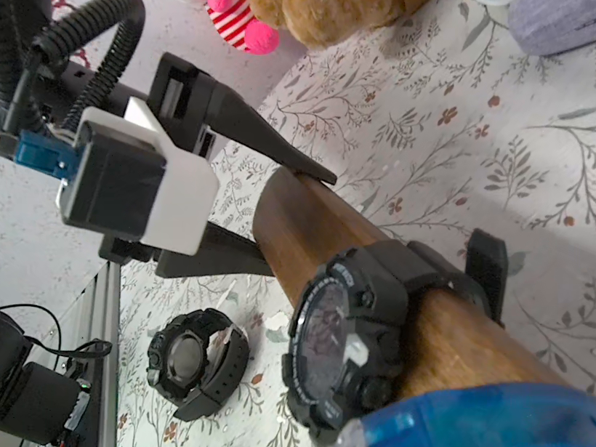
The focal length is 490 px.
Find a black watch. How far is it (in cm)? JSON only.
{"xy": [189, 369], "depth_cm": 38.0}
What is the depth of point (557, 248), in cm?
24.3
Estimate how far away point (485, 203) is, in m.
0.292
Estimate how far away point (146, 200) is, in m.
0.161
